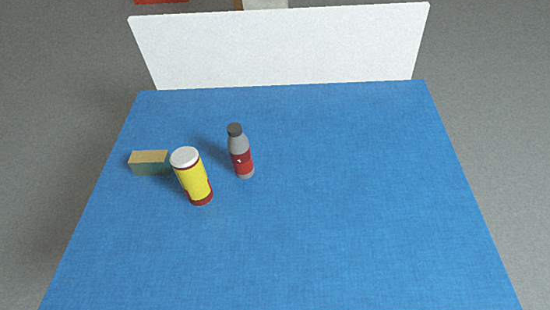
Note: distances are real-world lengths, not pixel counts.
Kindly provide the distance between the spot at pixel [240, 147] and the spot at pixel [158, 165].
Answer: 20.2 centimeters
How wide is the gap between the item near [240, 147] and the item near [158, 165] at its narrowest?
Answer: 14.6 centimeters
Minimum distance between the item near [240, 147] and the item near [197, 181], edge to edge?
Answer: 6.1 centimeters
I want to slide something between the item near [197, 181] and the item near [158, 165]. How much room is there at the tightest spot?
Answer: 7.7 centimeters
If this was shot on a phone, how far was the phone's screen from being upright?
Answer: 47°
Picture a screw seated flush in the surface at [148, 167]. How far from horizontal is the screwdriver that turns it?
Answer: 0°
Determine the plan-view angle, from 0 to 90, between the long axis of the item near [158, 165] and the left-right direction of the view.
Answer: 2°
